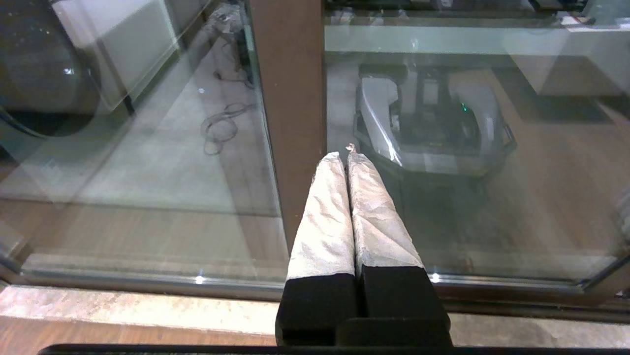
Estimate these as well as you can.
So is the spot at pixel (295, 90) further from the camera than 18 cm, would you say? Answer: Yes.
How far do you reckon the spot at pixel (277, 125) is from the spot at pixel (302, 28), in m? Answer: About 0.117 m.
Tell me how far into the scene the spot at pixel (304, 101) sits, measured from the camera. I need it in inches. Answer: About 14.2 in.
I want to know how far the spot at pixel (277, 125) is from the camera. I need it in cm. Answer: About 38.4 cm.
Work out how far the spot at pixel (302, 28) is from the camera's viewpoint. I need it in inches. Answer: About 12.0 in.
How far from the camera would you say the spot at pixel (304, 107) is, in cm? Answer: About 36.8 cm.
